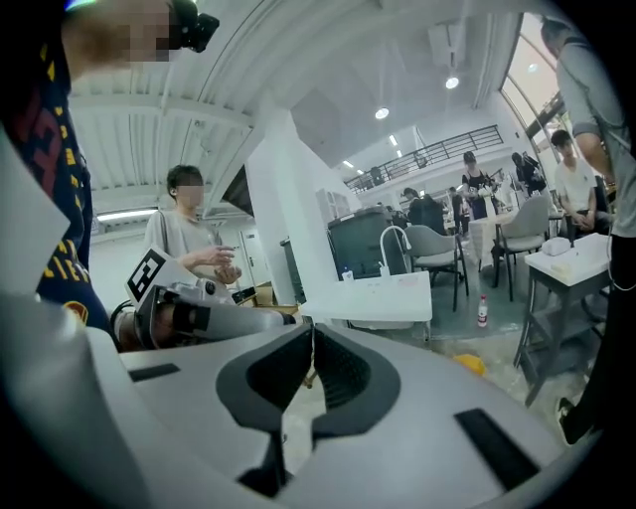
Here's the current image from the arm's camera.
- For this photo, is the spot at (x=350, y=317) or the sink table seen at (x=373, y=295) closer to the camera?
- The spot at (x=350, y=317)
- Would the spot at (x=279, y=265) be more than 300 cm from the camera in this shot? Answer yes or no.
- No
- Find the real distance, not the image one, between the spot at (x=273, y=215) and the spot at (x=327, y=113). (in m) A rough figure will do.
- 3.69 m
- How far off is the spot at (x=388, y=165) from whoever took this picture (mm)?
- 5059 mm
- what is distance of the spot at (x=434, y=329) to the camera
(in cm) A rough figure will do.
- 90 cm
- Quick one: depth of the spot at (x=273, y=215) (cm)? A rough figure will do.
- 195 cm
